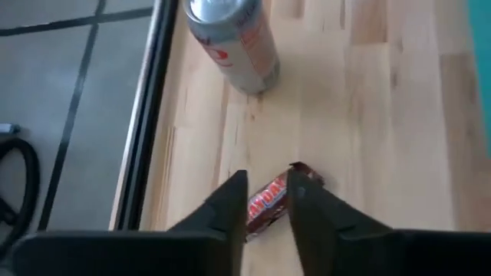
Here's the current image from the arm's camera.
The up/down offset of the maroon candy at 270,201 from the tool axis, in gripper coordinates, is 83 millimeters down.
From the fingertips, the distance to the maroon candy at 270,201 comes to 138 millimeters.
